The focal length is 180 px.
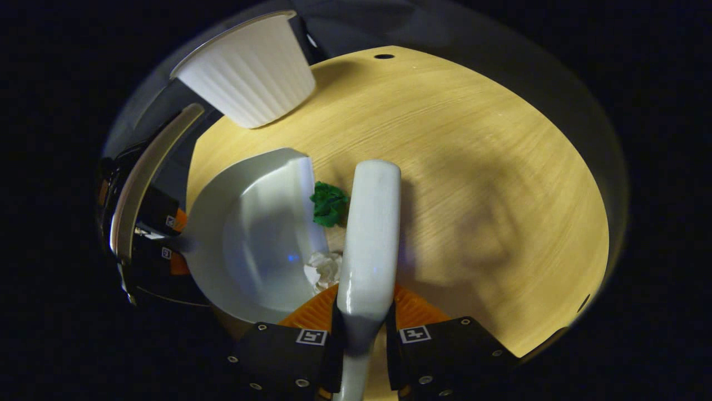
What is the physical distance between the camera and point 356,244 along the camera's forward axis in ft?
0.35

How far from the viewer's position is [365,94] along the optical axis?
212 mm

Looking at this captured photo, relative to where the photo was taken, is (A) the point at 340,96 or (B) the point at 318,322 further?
(A) the point at 340,96

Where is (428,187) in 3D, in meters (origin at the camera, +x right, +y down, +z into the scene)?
(0.068, -0.019, 0.161)

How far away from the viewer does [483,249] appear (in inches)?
5.25

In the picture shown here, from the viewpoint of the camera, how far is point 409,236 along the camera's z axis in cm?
15.4

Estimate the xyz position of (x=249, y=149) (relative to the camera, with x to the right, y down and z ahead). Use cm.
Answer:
(-17.0, -9.9, 23.2)

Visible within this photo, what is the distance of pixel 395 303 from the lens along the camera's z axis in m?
0.10

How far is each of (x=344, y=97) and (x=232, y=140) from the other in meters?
0.23

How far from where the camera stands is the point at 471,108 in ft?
0.57

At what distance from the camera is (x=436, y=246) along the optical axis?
146 mm

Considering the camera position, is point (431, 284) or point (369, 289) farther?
point (431, 284)

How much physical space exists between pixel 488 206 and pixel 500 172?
0.167 feet

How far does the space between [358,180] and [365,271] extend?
0.219ft

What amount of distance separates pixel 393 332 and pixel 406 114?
0.24 m

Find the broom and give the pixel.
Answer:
(370, 234)

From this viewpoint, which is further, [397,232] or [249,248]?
[249,248]

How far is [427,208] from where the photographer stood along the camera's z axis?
156mm
